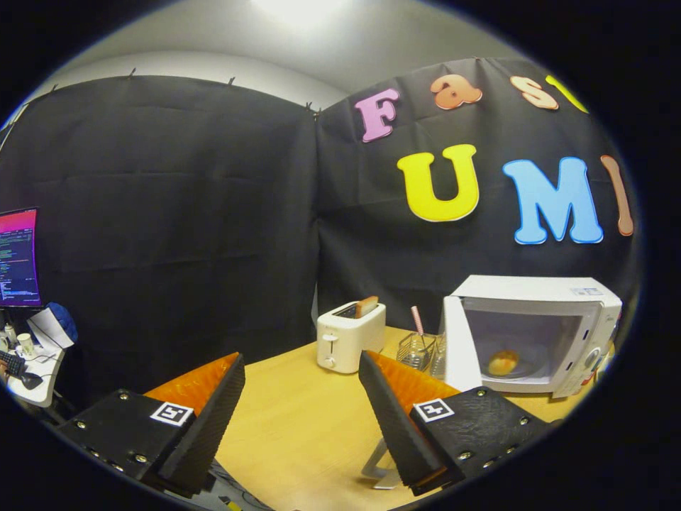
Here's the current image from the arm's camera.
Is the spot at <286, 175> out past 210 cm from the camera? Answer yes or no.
no
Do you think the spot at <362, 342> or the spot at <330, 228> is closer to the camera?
the spot at <362, 342>
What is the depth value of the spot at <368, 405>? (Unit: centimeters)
~37.9 cm
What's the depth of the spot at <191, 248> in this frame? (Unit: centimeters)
~67.9 cm
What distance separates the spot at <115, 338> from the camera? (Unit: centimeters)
~44.2 cm
